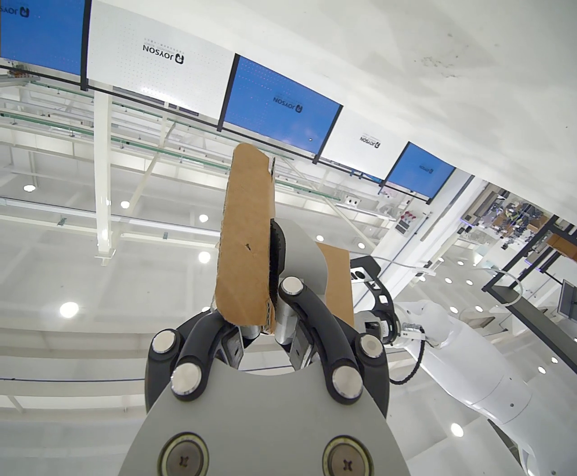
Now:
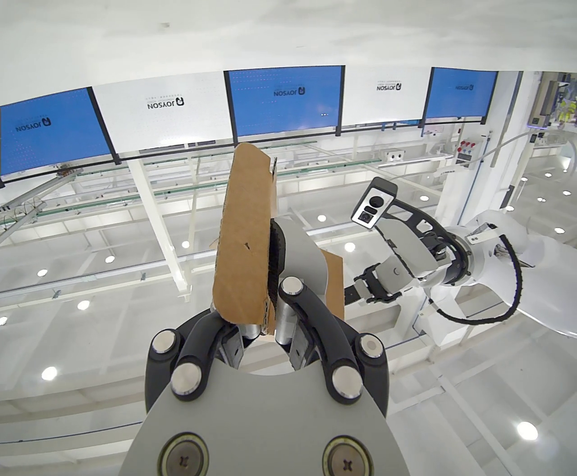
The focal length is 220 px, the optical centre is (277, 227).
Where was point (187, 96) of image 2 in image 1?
[189, 58]
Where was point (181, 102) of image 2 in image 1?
[180, 61]
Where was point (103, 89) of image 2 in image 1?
[104, 8]
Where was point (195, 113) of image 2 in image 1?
[189, 78]
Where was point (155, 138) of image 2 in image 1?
[136, 82]
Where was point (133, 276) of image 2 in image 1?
[50, 216]
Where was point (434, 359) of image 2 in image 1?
hidden
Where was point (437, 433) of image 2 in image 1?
hidden
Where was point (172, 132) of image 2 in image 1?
[158, 84]
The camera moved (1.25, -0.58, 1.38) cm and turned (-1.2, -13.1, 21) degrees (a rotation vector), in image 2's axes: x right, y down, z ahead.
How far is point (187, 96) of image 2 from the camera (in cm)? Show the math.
Same point in image 1: (189, 58)
Lens distortion: small
Corrected for the turn = (189, 58) rotated by (1.2, 13.1, -21) degrees = (191, 97)
Disparity in x = 191 - 187 = 4 px, too small to triangulate
Depth by eye ≈ 205.2 cm
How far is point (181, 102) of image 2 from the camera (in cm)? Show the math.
Same point in image 1: (180, 61)
Lens distortion: small
Corrected for the turn = (180, 61) rotated by (1.2, 13.1, -21) degrees = (186, 104)
Disparity in x = 186 - 181 = 5 px, too small to triangulate
Depth by eye ≈ 207.5 cm
